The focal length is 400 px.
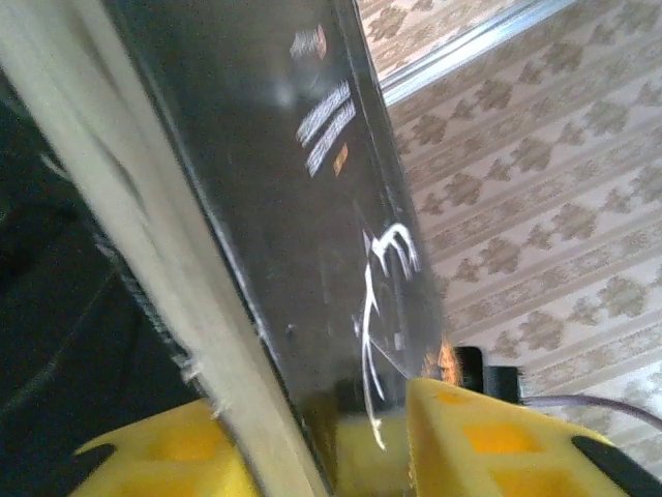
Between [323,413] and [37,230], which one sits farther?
[37,230]

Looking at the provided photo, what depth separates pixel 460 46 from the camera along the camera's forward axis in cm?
78.4

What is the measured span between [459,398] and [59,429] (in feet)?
0.675

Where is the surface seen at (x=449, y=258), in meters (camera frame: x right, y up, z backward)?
(0.211, -0.017, -0.739)

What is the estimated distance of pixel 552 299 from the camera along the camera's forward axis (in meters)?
0.678

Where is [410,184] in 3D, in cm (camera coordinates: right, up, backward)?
(14.7, 12.5, -78.7)

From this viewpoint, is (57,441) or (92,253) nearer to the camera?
(57,441)

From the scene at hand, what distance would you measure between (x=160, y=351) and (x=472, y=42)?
792mm

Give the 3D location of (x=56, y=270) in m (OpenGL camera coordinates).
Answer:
(-0.162, -0.013, -0.233)

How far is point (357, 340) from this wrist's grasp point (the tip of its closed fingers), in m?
0.014

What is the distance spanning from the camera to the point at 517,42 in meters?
0.769

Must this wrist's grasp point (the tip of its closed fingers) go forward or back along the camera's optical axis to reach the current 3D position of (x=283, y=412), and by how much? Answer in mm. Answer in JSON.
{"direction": "back", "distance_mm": 26}

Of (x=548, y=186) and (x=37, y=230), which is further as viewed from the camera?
(x=548, y=186)

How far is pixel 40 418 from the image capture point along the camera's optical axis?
0.623 feet

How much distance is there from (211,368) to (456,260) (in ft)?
2.347

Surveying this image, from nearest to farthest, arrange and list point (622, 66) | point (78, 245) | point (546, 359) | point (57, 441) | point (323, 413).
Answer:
point (323, 413)
point (57, 441)
point (78, 245)
point (546, 359)
point (622, 66)

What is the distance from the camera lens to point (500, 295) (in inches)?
27.70

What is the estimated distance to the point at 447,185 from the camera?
76.5cm

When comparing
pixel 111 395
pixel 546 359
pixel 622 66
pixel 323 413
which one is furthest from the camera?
pixel 622 66

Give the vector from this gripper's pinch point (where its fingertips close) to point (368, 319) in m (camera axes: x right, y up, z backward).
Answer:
(0.007, 0.015, -0.016)

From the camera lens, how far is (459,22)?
2.453 feet

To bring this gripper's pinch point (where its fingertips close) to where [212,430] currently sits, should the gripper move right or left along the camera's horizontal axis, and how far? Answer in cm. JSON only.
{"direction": "left", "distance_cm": 2.3}

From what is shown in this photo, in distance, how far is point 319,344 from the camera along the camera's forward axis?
0.082 m

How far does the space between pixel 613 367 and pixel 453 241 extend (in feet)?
1.053

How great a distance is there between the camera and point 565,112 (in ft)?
2.372

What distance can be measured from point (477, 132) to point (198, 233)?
2.612 ft
